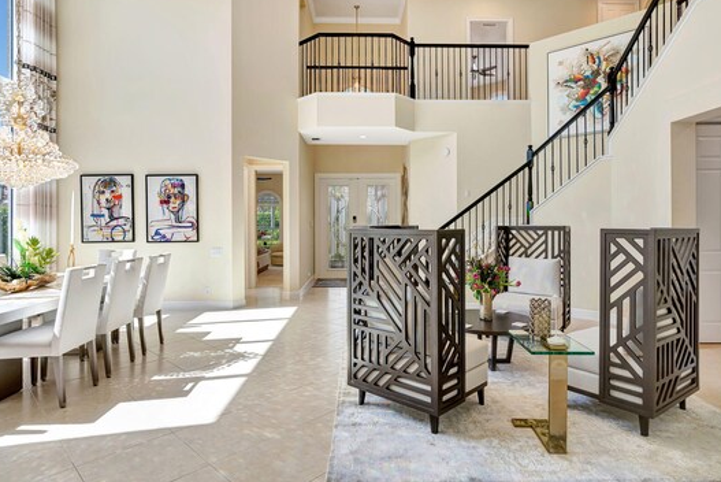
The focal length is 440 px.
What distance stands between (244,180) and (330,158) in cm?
353

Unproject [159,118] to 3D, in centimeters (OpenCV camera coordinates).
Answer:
(-305, -186, 661)

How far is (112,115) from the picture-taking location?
660cm

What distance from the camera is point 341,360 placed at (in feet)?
14.1

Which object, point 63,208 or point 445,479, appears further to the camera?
point 63,208

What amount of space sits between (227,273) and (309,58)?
14.3 feet

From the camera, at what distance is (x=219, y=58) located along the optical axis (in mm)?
6547

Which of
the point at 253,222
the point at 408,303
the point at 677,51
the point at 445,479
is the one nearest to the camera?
the point at 445,479

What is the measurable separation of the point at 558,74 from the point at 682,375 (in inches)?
224

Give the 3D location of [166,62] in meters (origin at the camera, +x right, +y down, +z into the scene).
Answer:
(-2.94, -2.71, 6.58)

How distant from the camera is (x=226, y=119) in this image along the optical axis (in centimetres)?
657

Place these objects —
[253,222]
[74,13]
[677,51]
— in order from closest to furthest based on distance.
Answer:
[677,51], [74,13], [253,222]

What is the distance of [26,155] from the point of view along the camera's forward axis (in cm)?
407

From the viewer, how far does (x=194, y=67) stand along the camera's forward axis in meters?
6.57

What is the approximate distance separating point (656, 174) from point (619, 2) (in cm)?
634

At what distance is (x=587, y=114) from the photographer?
689 cm

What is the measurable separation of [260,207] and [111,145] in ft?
21.0

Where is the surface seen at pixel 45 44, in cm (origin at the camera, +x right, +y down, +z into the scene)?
(-455, -285, 630)

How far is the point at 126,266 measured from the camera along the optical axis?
12.9 feet

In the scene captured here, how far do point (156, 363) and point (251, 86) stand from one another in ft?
14.6

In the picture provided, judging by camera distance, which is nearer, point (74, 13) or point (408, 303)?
point (408, 303)

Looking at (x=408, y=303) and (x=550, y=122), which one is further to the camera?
(x=550, y=122)

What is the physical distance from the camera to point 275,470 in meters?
2.42
